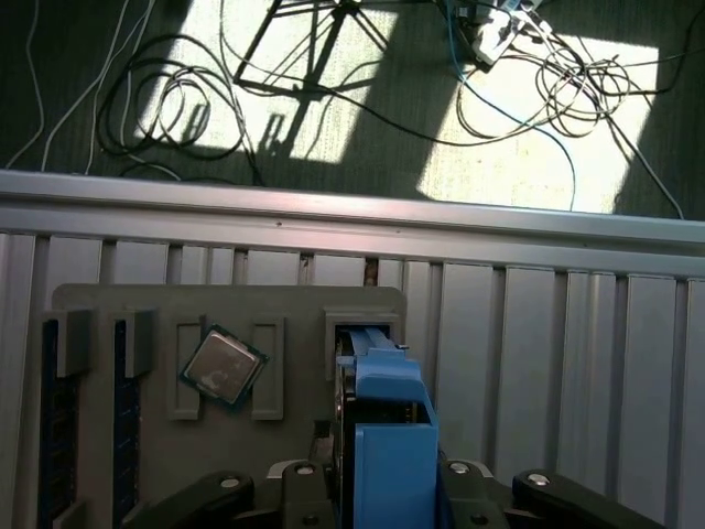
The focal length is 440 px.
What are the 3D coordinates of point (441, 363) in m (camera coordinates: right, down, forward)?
(0.054, 0.057, 0.267)

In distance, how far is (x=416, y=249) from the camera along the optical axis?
0.883 feet

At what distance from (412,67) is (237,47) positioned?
0.45 m

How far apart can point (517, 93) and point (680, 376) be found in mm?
1024

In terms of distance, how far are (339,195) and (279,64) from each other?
98.2 cm

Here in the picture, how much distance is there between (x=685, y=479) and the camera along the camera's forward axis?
272mm

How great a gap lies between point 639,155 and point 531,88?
0.34 m

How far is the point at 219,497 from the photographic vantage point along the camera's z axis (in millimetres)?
97

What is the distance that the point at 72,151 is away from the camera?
1.09 m

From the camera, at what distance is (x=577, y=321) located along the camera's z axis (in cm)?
27.2

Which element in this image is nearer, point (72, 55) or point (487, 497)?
point (487, 497)

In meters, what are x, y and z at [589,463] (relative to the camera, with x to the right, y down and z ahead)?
(0.148, 0.121, 0.270)

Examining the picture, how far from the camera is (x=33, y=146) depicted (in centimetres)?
108.6

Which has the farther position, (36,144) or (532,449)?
(36,144)

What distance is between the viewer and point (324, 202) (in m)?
0.27

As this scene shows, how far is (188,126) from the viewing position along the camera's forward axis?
109.9 cm

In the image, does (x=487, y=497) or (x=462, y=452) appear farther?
(x=462, y=452)
